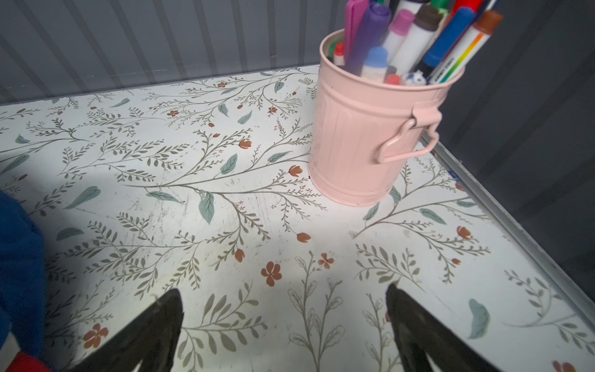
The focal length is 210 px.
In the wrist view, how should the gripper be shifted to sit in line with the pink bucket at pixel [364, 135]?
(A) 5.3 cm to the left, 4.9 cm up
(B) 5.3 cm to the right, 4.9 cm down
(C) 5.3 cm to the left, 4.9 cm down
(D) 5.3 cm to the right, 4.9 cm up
D
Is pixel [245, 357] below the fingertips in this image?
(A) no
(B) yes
B
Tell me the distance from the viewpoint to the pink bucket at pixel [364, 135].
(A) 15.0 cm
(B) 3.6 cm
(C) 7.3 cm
A
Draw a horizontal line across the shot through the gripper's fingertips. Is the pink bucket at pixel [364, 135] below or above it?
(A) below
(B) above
B
